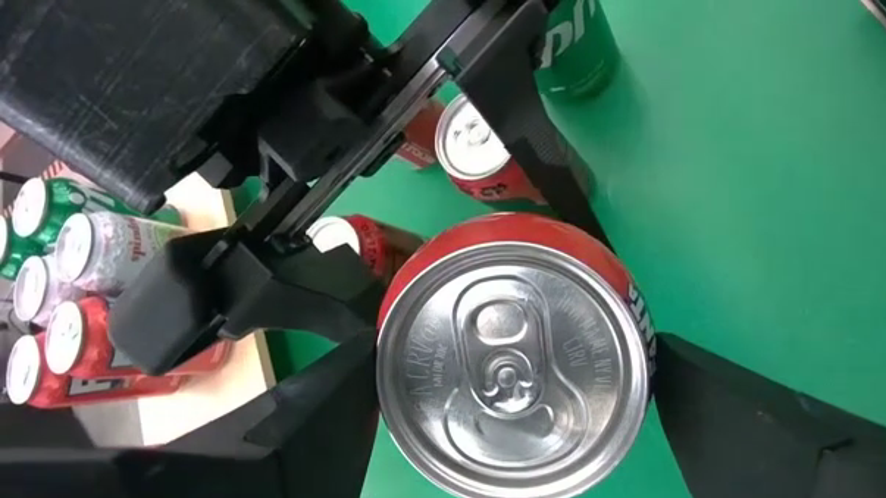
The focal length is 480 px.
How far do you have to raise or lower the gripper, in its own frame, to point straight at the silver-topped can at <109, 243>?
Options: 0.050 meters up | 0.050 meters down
0.050 meters down
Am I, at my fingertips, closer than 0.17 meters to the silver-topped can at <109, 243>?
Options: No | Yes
No
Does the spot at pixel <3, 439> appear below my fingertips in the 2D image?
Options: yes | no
yes
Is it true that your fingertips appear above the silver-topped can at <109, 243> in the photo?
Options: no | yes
no
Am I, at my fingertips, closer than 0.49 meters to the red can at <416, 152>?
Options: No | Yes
Yes
